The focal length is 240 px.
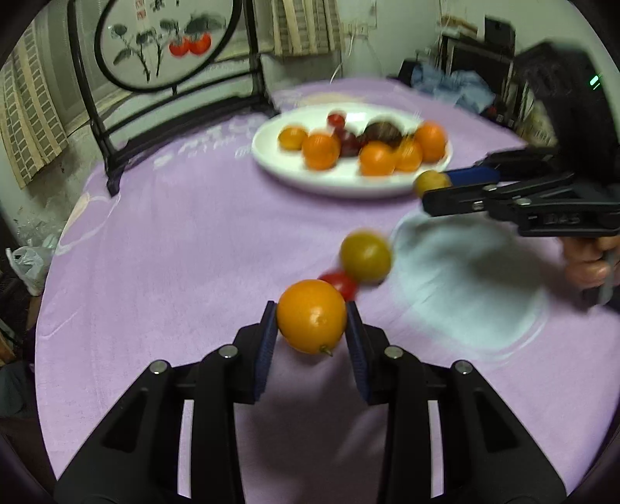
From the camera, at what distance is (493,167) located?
135mm

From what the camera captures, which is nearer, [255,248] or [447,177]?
[447,177]

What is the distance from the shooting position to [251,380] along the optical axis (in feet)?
0.22

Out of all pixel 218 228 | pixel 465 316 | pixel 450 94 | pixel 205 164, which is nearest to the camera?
pixel 465 316

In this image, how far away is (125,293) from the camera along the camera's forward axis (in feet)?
0.56

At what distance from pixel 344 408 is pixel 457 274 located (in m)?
0.13

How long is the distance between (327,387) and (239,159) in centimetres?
29.6

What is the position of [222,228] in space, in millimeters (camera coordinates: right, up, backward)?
(-84, 18, -219)

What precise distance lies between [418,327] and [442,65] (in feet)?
5.65

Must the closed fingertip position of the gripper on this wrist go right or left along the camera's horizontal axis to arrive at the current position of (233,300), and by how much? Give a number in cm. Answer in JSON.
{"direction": "left", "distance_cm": 5.6}

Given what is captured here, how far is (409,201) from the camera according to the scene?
8.94 inches

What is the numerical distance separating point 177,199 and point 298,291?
23.1cm

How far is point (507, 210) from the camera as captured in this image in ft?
0.31

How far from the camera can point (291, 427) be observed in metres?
0.11

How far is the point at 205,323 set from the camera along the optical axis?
15.4cm

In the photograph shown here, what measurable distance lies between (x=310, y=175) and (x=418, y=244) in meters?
0.11

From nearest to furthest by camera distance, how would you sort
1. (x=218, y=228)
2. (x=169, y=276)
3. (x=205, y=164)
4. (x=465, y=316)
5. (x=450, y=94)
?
(x=465, y=316)
(x=169, y=276)
(x=218, y=228)
(x=205, y=164)
(x=450, y=94)

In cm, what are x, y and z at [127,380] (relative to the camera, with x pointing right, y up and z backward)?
(-13.8, -10.1, -11.8)

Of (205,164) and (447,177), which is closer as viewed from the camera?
(447,177)

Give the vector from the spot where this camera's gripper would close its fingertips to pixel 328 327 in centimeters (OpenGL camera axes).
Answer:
(0.8, -0.1, 3.1)

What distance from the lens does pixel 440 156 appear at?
0.23m

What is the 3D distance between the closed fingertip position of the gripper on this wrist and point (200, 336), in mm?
84

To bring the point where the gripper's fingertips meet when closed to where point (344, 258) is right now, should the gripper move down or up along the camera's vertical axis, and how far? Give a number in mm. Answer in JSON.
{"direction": "up", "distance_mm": 27}

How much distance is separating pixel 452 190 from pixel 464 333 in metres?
0.10

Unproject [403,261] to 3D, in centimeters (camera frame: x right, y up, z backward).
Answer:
(7.6, -1.2, -18.2)

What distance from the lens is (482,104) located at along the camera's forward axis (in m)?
0.73
